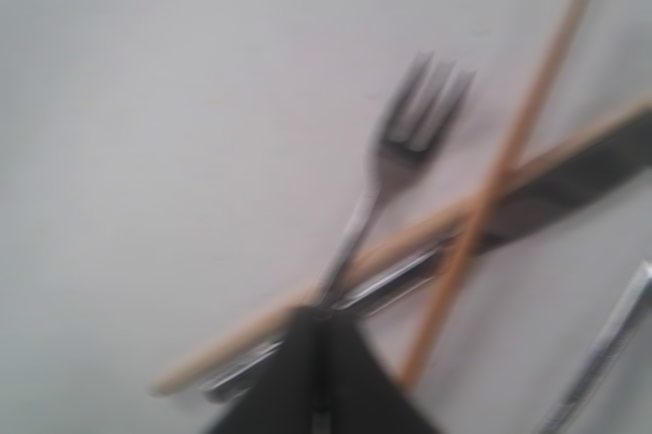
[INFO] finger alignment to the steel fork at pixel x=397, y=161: 3.3 centimetres right, 2.1 centimetres up
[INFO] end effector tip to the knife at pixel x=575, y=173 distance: 15.0 centimetres
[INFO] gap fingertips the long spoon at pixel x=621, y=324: 15.2 centimetres
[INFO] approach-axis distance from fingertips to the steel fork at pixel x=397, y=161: 12.1 centimetres
